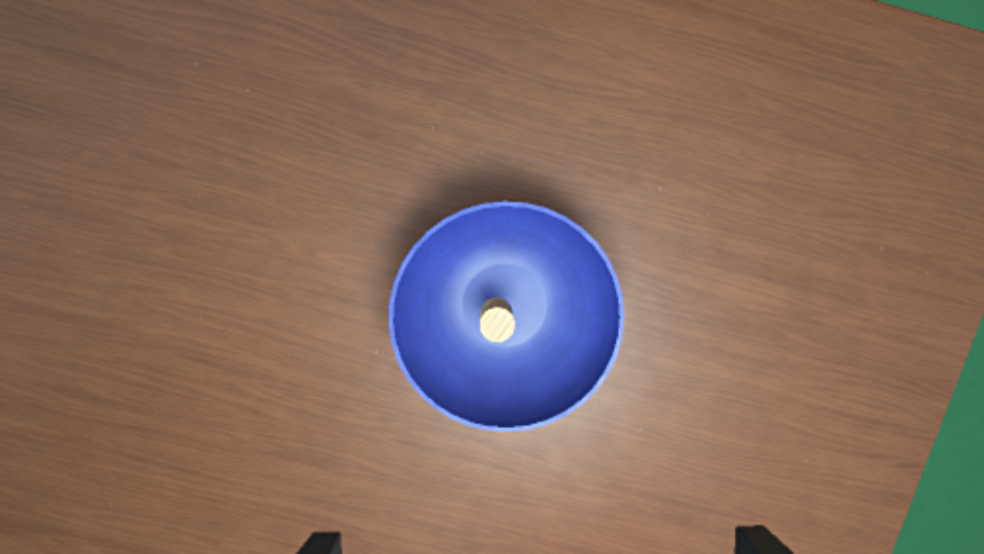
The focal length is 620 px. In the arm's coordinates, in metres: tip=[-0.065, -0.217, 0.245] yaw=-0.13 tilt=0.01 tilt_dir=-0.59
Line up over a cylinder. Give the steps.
Cylinder: at (496, 319)
Where the gripper would land: (503, 296)
Offset right in the image: about -0.006 m
Offset up in the image: about -0.009 m
Image right, in the arm's axes = (cos(yaw), sin(yaw)) = (cos(-0.13), sin(-0.13)) = (0.992, -0.130)
Image up, in the arm's axes = (-sin(yaw), cos(yaw)) = (0.130, 0.992)
Move = offset right * image right + offset up * image up = -0.006 * (0.992, -0.130) + (-0.009) * (0.130, 0.992) = (-0.007, -0.008) m
Target = tip + move = (-0.065, -0.217) + (-0.007, -0.008) = (-0.072, -0.225) m
Distance to move = sqrt((-0.007)^2 + (-0.008)^2) = 0.011 m
Lined up before moving (within 0.02 m)? 0.011 < 0.02, so yes
